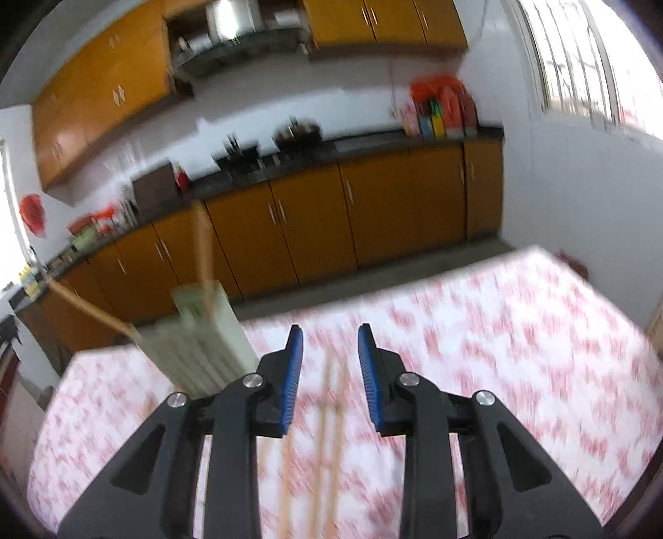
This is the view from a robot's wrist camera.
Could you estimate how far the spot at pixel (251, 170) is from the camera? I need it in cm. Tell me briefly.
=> The range from the camera to the spot at pixel (251, 170) is 136.2 centimeters.
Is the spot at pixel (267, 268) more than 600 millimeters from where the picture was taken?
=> yes
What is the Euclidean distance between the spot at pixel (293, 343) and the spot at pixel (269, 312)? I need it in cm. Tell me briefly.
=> distance from the spot at pixel (293, 343) to the spot at pixel (269, 312) is roughly 142.3 centimeters
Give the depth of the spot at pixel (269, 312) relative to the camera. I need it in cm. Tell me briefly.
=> In camera coordinates, the spot at pixel (269, 312) has a depth of 146.8 centimeters.
